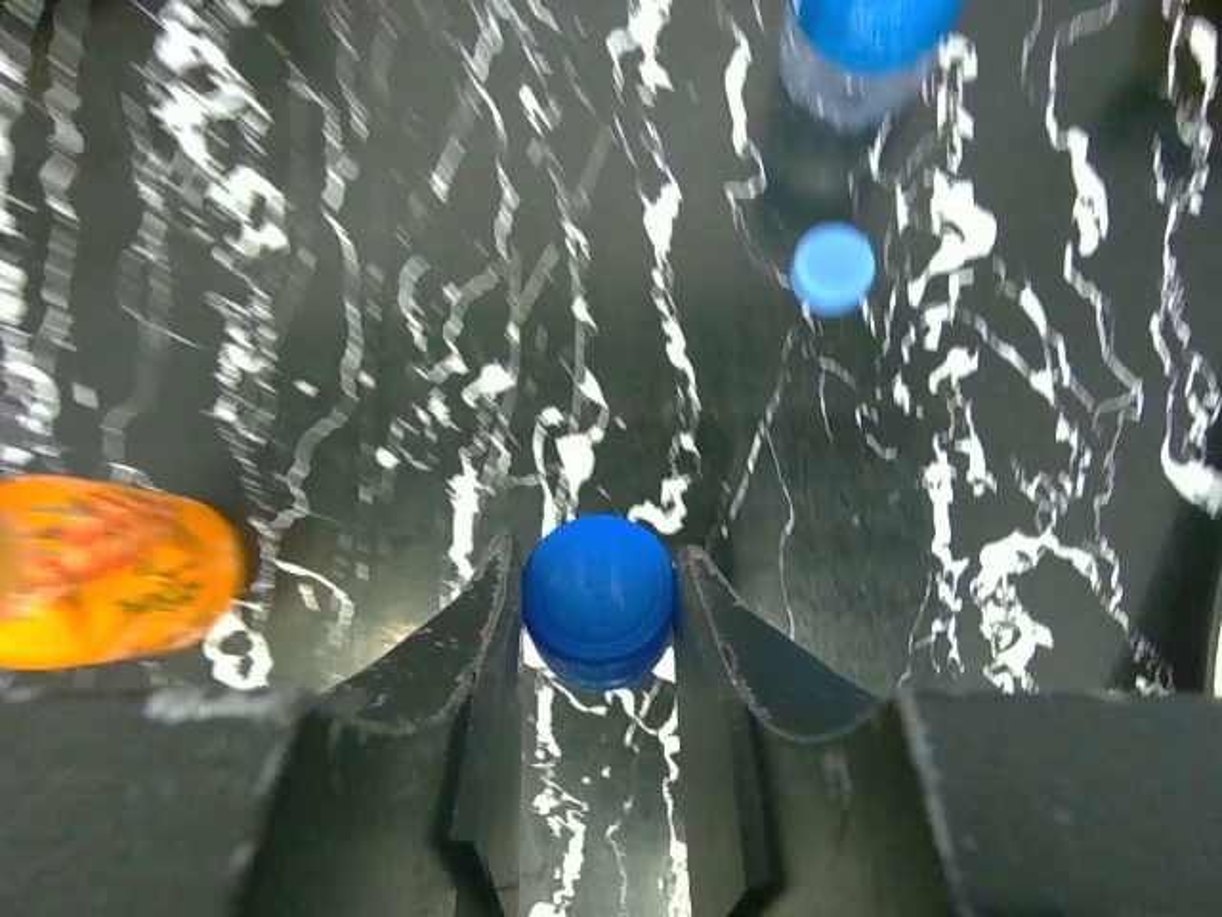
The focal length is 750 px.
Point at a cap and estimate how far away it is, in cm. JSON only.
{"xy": [600, 591], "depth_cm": 13.1}
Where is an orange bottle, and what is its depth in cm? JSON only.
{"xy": [117, 572], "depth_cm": 24.2}
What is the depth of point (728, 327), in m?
0.312
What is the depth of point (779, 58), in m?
0.332
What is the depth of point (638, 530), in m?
0.137
